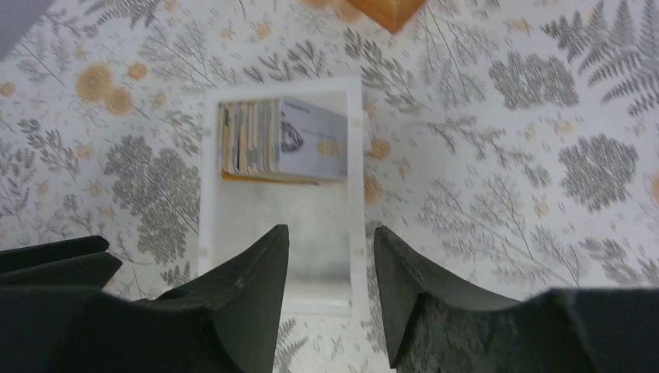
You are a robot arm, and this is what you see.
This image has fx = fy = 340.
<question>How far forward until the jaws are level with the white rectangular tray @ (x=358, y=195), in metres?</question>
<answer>That'd be 0.064 m.</answer>
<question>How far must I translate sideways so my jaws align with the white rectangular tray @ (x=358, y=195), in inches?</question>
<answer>About 0.7 in to the right, I think.</answer>
